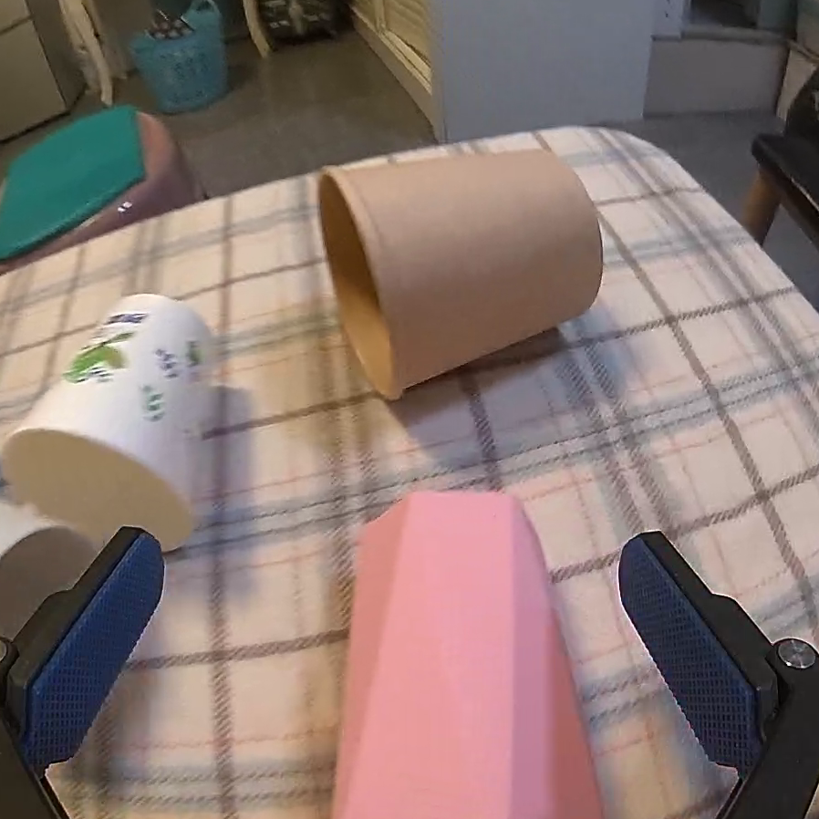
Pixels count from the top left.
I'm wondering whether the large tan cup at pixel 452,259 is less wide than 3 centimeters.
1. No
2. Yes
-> 1
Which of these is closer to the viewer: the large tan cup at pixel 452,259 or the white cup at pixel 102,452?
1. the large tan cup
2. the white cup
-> 2
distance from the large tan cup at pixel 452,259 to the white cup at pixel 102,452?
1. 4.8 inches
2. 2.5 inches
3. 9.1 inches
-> 1
